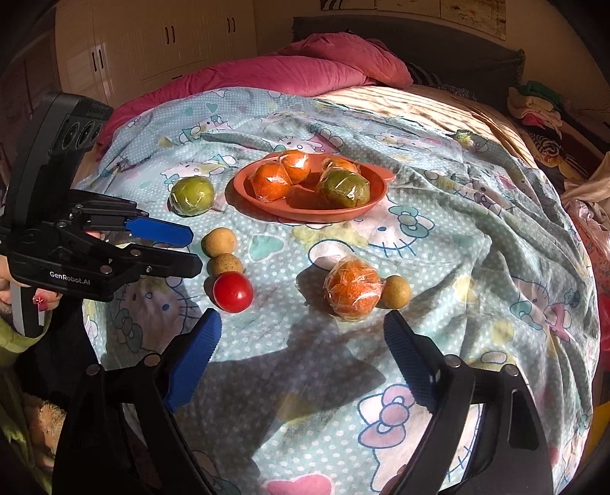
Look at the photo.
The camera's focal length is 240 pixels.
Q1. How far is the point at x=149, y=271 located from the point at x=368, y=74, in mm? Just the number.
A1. 1101

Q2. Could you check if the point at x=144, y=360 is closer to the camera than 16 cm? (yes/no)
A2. yes

